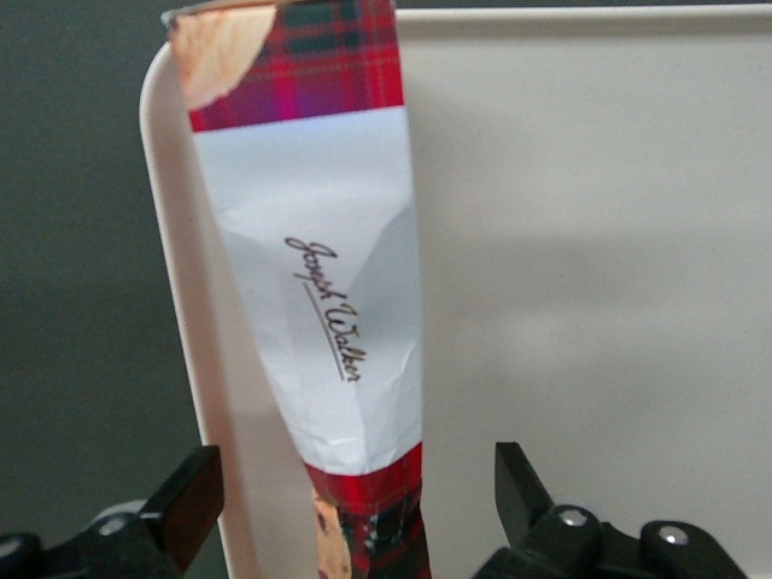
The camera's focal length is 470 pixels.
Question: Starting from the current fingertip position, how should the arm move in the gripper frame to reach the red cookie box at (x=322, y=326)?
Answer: Left by 0.4 centimetres; up by 5.4 centimetres; back by 4.7 centimetres.

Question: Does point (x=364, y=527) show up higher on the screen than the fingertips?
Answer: No.

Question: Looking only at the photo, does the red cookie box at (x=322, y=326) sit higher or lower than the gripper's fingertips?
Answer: Higher.

